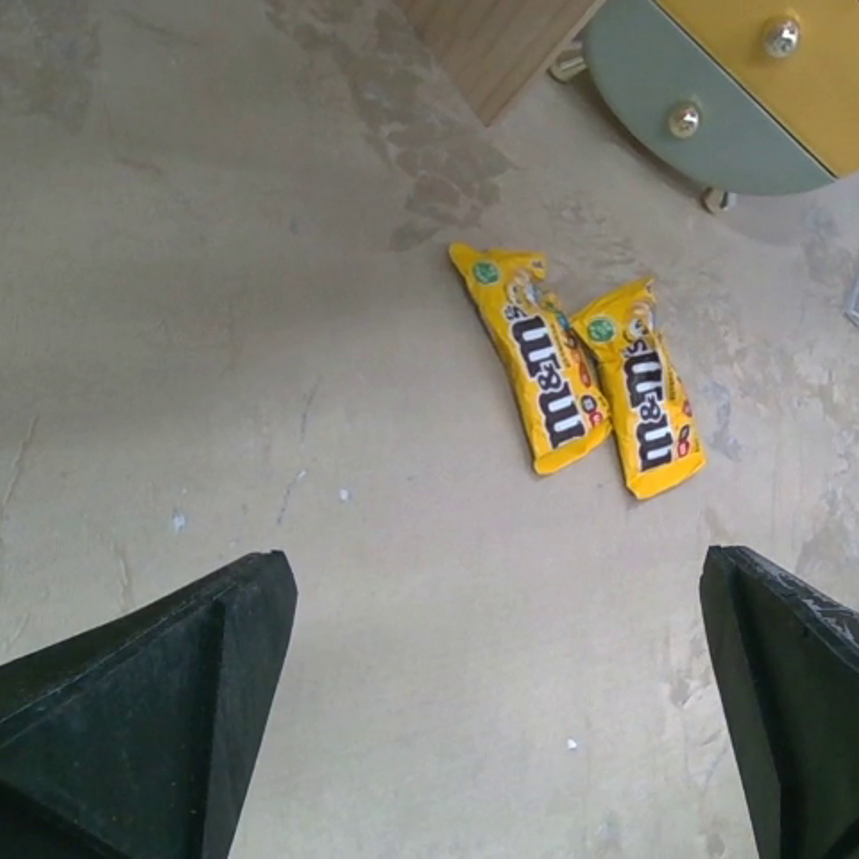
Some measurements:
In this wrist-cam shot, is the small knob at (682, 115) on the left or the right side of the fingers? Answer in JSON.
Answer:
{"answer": "right"}
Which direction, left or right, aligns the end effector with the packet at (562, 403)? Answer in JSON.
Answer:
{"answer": "right"}
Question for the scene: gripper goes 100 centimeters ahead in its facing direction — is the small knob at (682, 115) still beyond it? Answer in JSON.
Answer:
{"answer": false}
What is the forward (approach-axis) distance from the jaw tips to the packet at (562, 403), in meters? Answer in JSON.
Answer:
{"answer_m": 0.213}
